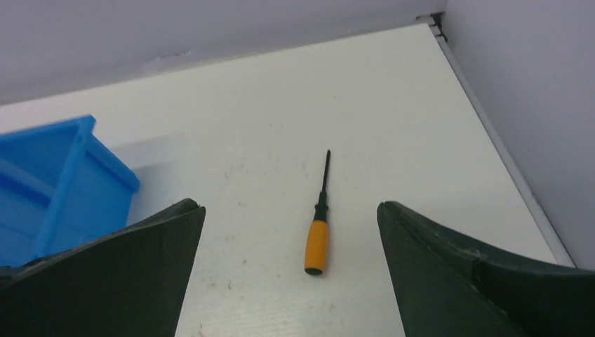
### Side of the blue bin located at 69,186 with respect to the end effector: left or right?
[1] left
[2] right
1

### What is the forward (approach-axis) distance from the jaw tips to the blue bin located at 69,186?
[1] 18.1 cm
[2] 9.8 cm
2

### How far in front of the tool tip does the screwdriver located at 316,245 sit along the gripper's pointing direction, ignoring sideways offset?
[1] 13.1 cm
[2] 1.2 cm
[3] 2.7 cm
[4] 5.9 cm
4

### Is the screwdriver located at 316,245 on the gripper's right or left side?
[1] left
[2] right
2

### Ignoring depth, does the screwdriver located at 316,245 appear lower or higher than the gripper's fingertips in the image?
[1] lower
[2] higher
1

